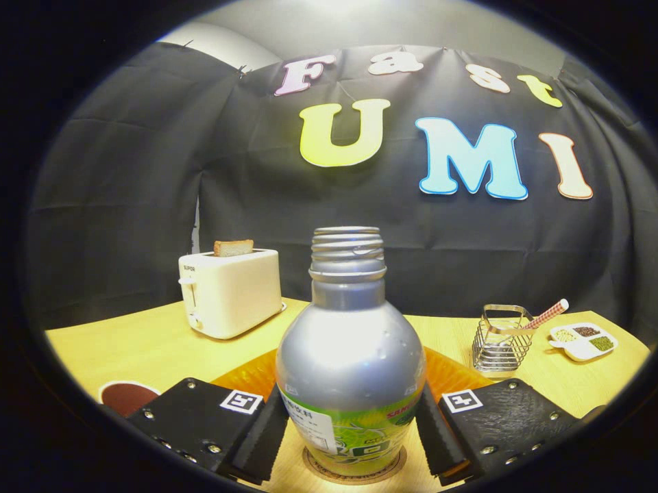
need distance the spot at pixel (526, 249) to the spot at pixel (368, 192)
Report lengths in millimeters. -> 498mm
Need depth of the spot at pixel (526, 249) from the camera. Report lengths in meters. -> 0.441m
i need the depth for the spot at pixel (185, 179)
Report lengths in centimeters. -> 85.4cm
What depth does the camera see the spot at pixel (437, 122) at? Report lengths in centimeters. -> 53.7cm
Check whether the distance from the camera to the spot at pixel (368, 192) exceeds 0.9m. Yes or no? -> no
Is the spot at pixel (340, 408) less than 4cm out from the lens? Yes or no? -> no
